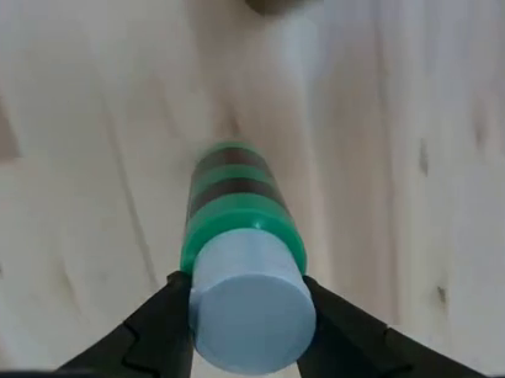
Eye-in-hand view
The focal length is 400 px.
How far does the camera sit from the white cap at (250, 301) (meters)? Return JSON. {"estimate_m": 0.082}
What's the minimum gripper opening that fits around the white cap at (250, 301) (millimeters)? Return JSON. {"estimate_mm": 25}
